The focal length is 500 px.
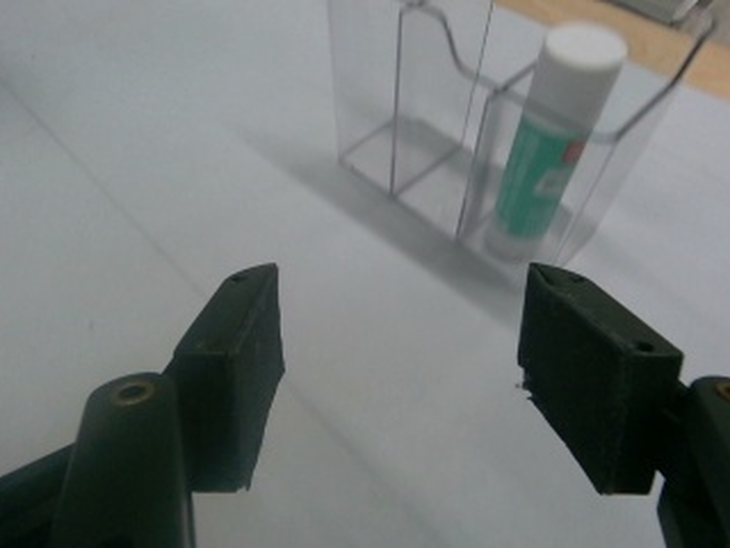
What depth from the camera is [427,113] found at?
0.657ft

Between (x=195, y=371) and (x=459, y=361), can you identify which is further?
(x=459, y=361)

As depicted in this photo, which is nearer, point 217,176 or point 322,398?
point 322,398

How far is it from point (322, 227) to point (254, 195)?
0.042m

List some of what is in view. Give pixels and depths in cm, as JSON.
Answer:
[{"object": "organizer", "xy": [423, 126], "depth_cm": 20.7}, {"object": "stick", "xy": [546, 138], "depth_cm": 16.6}]

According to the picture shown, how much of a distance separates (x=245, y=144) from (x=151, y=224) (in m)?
0.070

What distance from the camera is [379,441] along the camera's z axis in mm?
182

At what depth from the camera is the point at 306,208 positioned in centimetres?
24.9

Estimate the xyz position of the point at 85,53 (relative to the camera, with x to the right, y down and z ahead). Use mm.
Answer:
(-189, -149, 330)

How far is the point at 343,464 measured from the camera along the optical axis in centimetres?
17.8

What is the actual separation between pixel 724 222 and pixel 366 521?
220 millimetres

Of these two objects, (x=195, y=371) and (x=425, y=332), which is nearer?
(x=195, y=371)

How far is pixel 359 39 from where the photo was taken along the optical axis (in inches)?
8.00

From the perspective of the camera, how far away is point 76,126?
0.286 meters

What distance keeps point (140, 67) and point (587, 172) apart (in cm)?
28.8

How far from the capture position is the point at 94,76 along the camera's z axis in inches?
12.43

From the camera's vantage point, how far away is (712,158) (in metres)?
0.270

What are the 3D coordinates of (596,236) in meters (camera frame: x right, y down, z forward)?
(0.111, -0.018, 0.239)
